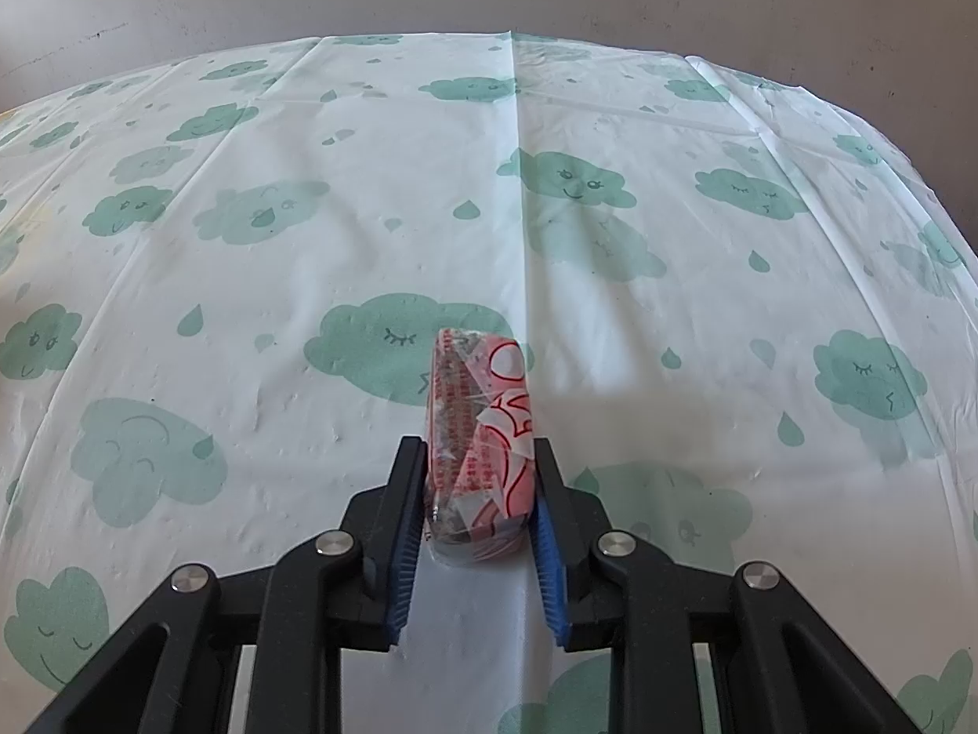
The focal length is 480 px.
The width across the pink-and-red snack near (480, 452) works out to 2 centimeters.
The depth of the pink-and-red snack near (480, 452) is 10 centimeters.
